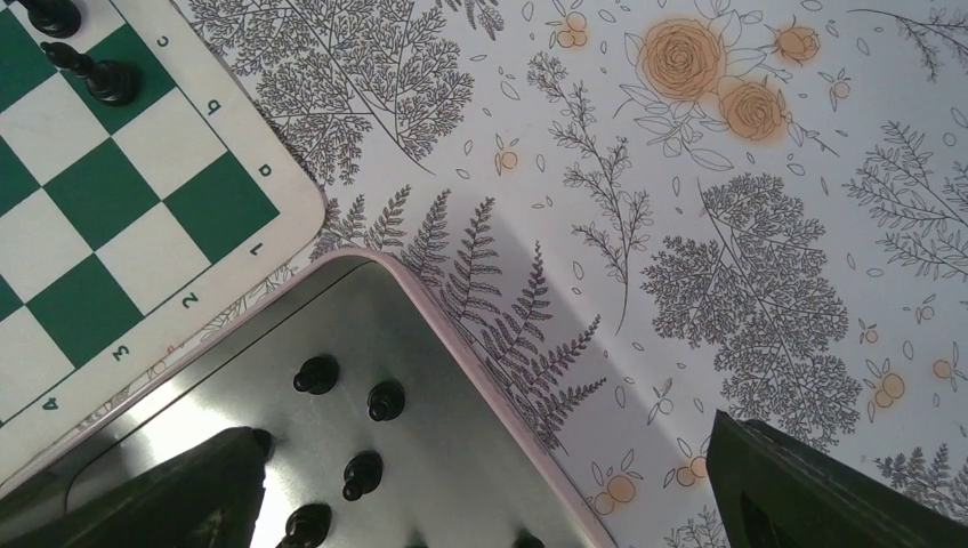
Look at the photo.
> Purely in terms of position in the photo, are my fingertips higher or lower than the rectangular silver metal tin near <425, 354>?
Lower
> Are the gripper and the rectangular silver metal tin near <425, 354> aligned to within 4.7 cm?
No
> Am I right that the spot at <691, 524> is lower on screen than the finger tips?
Yes
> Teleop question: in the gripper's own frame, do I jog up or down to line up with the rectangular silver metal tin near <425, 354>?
Down
